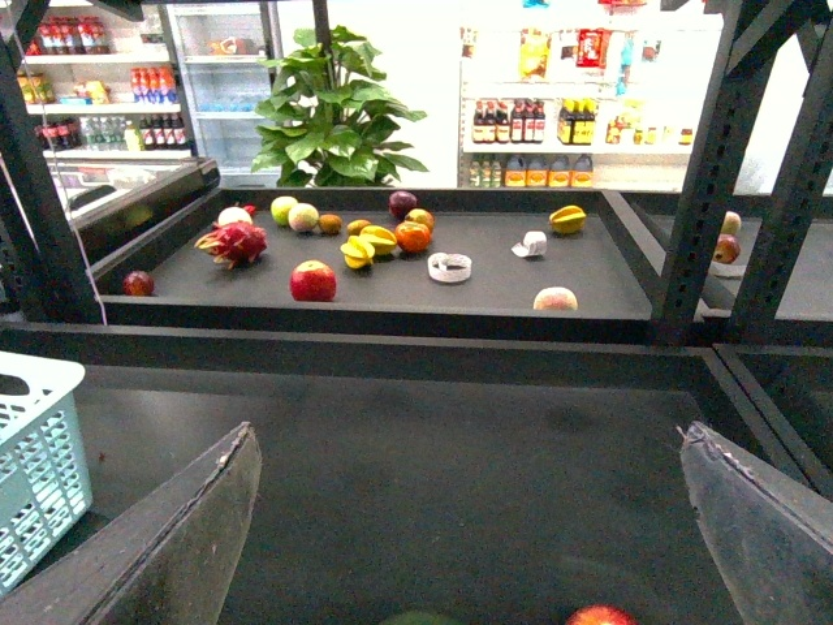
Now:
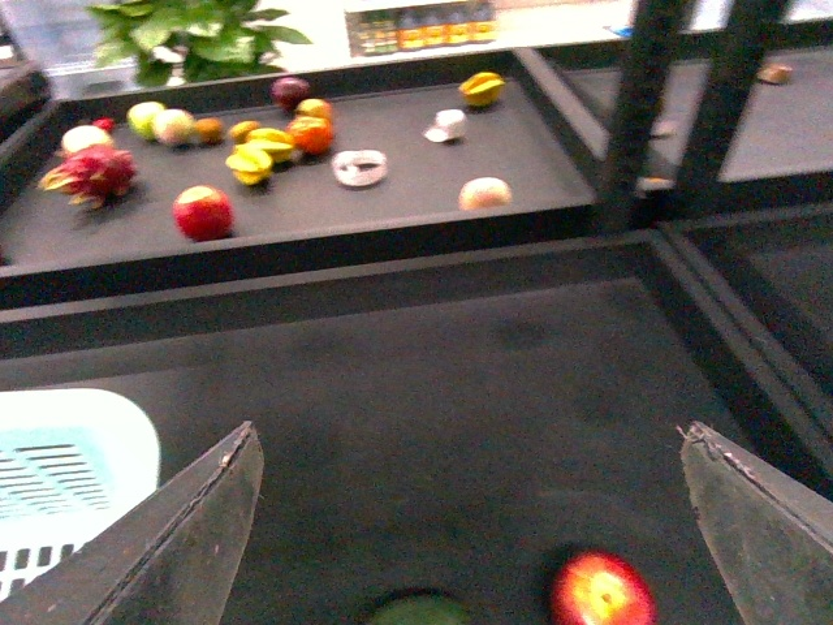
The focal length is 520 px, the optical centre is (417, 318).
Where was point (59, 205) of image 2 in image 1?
[202, 262]
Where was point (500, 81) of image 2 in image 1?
[583, 214]
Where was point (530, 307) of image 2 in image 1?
[581, 400]
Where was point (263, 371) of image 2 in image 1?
[336, 412]
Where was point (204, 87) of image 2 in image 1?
[335, 191]
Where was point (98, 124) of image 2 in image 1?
[245, 208]
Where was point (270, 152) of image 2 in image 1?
[375, 245]
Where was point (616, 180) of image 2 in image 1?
[672, 296]
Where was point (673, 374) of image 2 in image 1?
hidden
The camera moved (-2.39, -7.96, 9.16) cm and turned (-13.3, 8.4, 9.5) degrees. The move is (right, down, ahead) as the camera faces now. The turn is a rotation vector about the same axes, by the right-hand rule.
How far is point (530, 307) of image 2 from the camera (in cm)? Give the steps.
In image 1: (581, 400)
Lens distortion: small
With the camera's turn undone = (581, 400) rotated by (13.3, -8.4, -9.5) degrees = (501, 257)
Shift in y = 257 - 307 = -50 px
Pixels from centre = 257 - 318 = -61 px
Depth = (focal length * move down - pixels from centre * move ahead) / shift = (520 * (-7.96) - (-61) * 9.16) / (-50) = (-4139.2 - (-558.76)) / (-50) = -3580.44 / (-50) = 71.6 cm
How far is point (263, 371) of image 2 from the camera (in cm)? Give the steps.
In image 1: (336, 412)
Lens distortion: small
With the camera's turn undone = (336, 412) rotated by (13.3, -8.4, -9.5) degrees = (265, 310)
Shift in y = 310 - 371 = -61 px
Pixels from centre = 310 - 318 = -8 px
Depth = (focal length * move down - pixels from centre * move ahead) / shift = (520 * (-7.96) - (-8) * 9.16) / (-61) = (-4139.2 - (-73.28)) / (-61) = -4065.92 / (-61) = 66.7 cm
